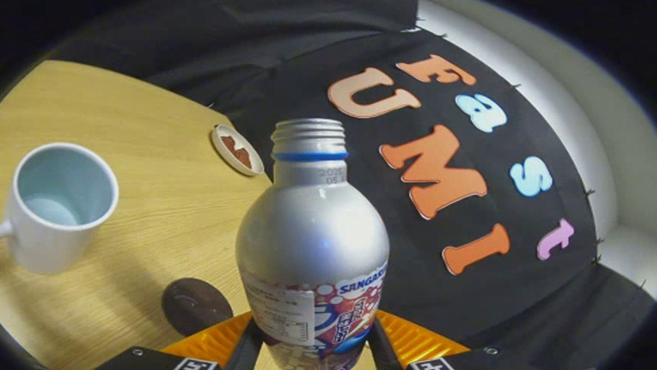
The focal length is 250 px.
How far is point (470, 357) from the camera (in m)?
0.07
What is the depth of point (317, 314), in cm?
9.6
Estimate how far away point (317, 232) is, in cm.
8.8
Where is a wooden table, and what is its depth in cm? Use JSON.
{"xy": [150, 194], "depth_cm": 28.6}
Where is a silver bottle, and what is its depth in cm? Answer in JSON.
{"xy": [311, 247], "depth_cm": 8.7}
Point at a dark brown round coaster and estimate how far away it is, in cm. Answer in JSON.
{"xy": [195, 304], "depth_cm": 25.6}
